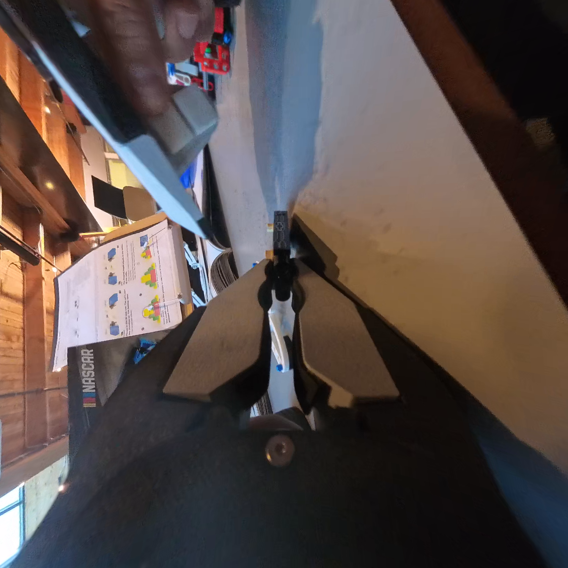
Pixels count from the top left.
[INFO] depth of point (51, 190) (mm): 4904
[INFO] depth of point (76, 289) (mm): 666
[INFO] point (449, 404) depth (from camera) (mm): 62
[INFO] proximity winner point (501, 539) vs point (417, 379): point (501, 539)
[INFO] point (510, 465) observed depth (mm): 61
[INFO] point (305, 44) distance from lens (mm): 110
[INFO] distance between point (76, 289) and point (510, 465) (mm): 876
